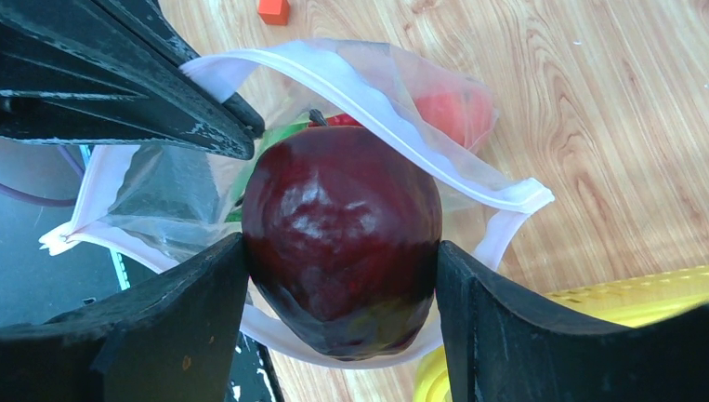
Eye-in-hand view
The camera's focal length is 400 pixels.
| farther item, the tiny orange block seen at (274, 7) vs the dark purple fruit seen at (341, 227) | the tiny orange block |
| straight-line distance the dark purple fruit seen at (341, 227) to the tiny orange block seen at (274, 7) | 15.1 in |
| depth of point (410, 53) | 15.7 in |
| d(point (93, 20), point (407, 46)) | 14.5 in |
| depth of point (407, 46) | 16.6 in |
